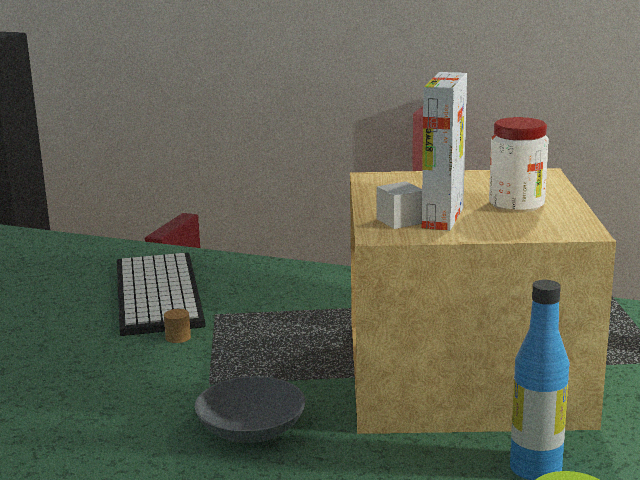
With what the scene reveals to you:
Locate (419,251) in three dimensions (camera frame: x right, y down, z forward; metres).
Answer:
(0.116, 0.013, 1.187)

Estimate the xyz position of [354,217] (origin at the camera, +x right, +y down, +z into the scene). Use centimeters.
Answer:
(4.3, -2.8, 128.3)

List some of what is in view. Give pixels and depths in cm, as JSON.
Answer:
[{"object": "cylinder", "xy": [177, 325], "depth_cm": 151.7}, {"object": "bowl", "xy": [250, 408], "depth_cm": 132.5}]

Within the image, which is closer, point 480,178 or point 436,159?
point 436,159

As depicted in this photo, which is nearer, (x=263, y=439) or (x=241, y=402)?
(x=263, y=439)

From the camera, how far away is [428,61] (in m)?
3.779

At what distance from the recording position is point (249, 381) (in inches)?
52.66

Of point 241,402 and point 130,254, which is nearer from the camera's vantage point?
point 241,402

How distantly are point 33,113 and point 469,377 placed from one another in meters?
1.790

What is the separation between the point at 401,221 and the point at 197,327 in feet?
1.533

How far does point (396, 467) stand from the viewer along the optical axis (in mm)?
1200

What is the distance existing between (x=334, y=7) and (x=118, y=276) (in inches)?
92.09

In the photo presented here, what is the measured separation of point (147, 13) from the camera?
415.9 centimetres

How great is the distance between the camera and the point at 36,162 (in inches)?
107.01

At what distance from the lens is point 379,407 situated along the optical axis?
1259mm

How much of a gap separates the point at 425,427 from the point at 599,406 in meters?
0.216

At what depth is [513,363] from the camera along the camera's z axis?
48.69 inches

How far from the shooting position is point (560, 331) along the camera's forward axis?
48.09 inches
